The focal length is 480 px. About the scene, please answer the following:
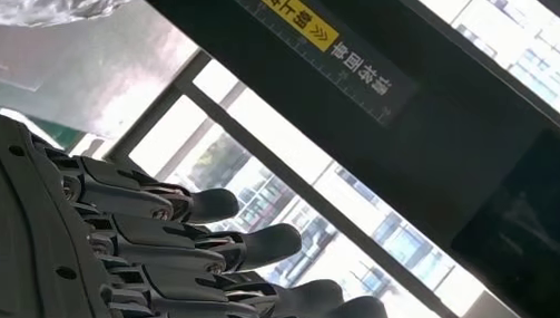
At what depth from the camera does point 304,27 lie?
397 millimetres

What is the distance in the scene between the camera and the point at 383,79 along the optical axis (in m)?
0.390

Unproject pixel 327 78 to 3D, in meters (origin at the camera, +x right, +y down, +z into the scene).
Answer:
(0.040, -0.067, 0.396)

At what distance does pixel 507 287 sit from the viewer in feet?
1.234

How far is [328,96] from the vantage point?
39.6 cm

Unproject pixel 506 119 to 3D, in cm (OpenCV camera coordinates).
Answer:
(17.7, -3.1, 37.6)

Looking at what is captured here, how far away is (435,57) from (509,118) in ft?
0.244

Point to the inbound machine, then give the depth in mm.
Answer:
(381,74), 390 mm

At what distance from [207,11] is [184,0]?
0.023 metres

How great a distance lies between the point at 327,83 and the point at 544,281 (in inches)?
8.96

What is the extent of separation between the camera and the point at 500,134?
14.81 inches

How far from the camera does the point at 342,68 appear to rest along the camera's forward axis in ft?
1.294

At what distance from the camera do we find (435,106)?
38.4 cm

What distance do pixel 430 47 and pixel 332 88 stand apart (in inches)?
3.36

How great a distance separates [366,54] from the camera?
0.392 metres
